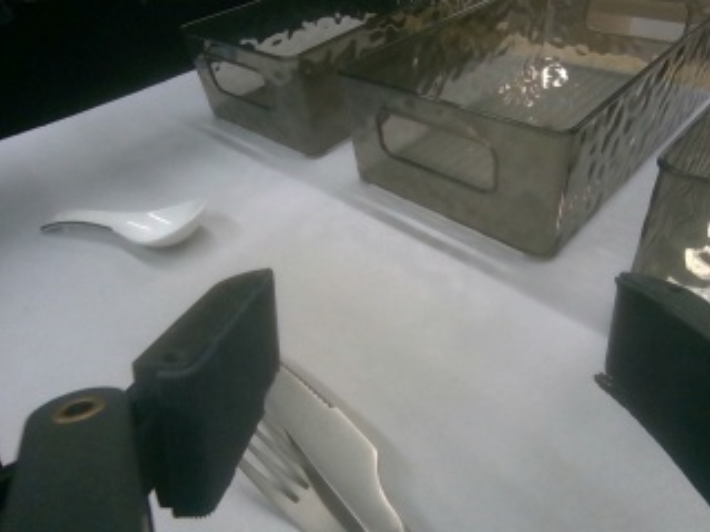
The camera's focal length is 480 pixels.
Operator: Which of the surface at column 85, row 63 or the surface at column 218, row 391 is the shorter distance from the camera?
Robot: surface at column 218, row 391
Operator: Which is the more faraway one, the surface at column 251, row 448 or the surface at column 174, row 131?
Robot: surface at column 174, row 131
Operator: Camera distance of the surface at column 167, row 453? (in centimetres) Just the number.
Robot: 6.8
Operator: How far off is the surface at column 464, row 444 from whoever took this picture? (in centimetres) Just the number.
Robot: 18.7
